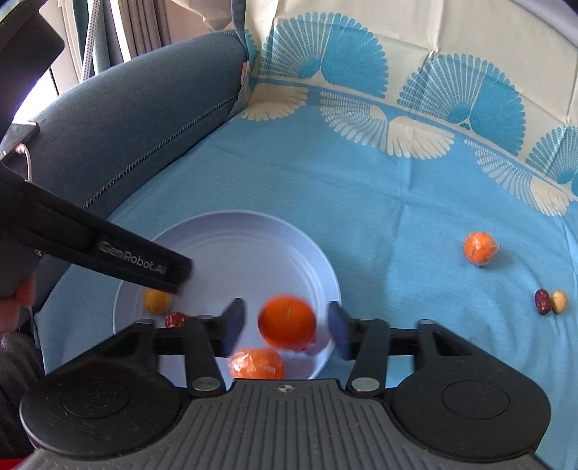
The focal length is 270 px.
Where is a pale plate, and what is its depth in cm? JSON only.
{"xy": [253, 246], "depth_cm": 25.8}
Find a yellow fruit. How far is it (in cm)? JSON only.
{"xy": [157, 301], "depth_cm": 20.8}
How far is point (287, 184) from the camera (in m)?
0.332
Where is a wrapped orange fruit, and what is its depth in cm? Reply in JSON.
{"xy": [257, 363], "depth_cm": 16.9}
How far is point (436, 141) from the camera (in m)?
0.396
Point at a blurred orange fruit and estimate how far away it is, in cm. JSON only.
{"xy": [287, 322], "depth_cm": 17.5}
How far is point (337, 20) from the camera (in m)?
0.365
